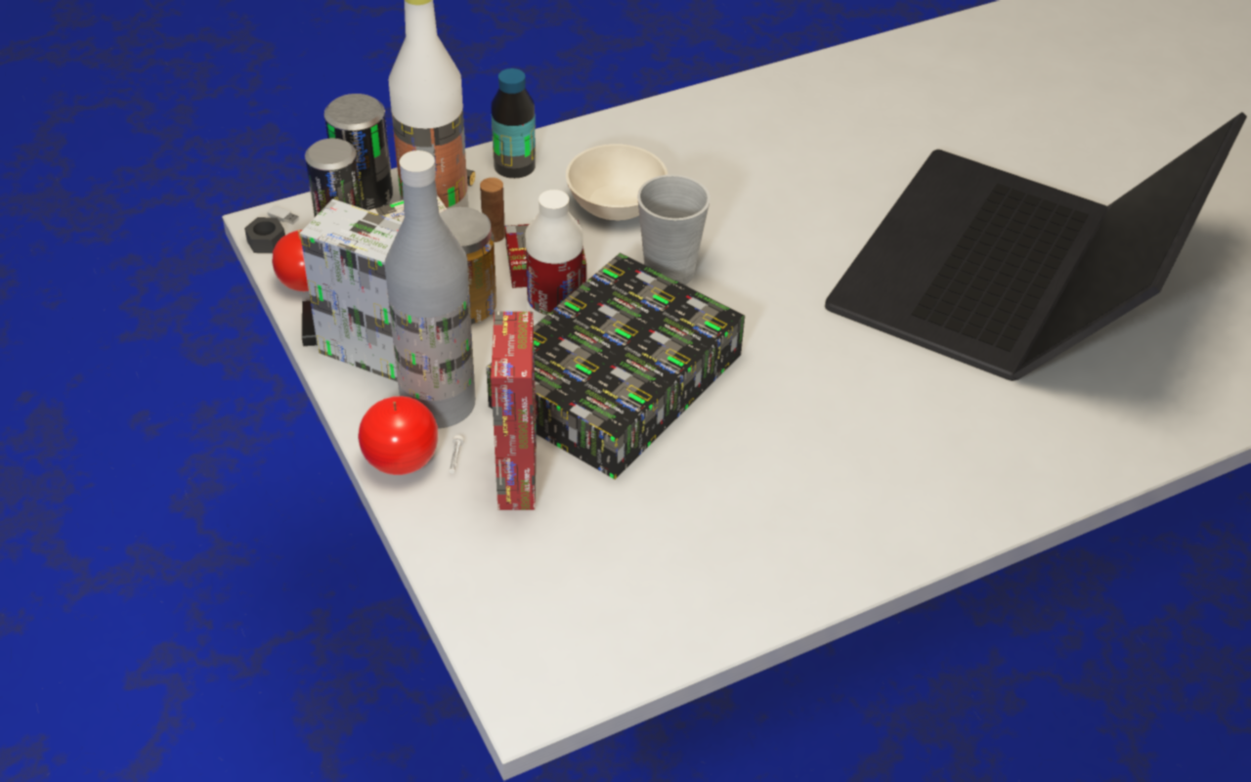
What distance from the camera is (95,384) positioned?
8.612 ft

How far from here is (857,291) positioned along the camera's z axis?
170.1 centimetres

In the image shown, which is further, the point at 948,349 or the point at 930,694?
the point at 930,694

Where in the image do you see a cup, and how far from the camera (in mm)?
(672, 236), 1651 mm

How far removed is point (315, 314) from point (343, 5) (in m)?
2.045

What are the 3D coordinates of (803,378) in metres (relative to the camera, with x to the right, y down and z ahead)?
(0.184, -0.013, 1.622)

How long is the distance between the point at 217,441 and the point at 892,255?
4.157 feet

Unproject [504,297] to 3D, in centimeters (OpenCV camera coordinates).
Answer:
(-13.0, -10.1, 169.8)

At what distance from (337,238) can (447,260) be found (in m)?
0.143

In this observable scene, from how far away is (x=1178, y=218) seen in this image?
155.9 cm

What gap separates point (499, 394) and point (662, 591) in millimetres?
235

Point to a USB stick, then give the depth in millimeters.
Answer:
(282, 214), 1776 millimeters

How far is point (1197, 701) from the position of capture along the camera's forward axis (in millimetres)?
2238

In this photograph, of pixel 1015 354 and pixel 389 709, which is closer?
pixel 1015 354

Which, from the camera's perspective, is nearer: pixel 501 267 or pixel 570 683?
pixel 570 683

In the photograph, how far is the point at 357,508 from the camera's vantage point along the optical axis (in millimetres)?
2450

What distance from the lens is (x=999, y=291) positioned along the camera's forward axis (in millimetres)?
1705

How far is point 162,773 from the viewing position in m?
2.117

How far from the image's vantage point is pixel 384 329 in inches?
61.26
